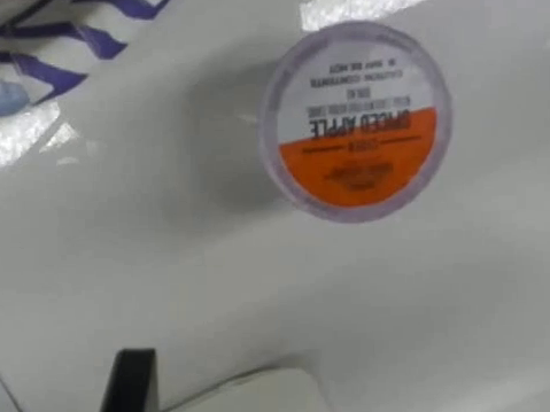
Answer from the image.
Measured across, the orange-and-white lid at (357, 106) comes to 5 cm.
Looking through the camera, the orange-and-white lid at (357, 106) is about 21 cm away.
